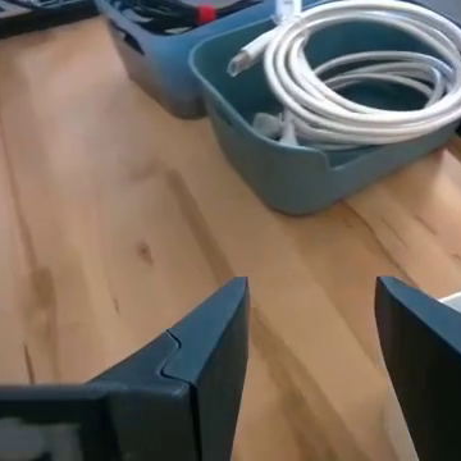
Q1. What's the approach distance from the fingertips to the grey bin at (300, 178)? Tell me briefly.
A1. Looks like 15.9 cm.

